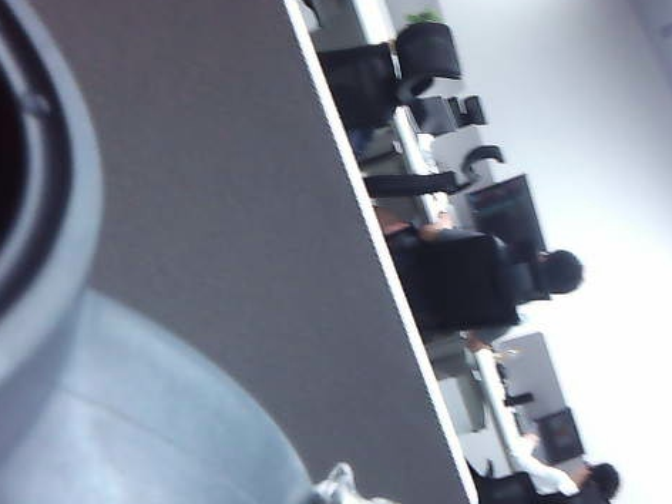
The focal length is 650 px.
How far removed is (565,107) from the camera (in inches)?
148.87

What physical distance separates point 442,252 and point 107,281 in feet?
8.68

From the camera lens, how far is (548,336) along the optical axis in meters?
3.65

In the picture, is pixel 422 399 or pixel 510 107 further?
pixel 510 107

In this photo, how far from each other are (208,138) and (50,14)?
0.09m

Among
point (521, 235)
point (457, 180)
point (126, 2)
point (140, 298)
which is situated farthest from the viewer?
point (521, 235)

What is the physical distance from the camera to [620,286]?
3.58m

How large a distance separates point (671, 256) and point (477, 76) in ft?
5.06

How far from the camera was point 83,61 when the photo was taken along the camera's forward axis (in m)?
0.31

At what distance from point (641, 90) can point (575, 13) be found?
614mm

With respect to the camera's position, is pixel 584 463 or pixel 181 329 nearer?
pixel 181 329

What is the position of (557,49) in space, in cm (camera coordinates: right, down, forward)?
(132.6, -121.6, 383.8)

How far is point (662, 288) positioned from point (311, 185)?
12.097 feet

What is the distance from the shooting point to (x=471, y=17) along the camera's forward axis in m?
4.00

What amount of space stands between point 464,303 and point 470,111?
1.23 metres

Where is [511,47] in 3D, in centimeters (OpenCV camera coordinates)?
(107.1, -124.5, 391.1)

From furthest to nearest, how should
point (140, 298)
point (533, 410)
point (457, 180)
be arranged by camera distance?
point (533, 410), point (457, 180), point (140, 298)

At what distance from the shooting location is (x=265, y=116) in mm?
301

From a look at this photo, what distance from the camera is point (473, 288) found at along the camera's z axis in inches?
110.66

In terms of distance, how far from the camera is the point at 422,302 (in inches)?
120.67

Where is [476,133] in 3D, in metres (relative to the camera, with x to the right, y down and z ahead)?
(0.779, -0.661, 3.566)

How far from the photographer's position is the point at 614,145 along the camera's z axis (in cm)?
367.7
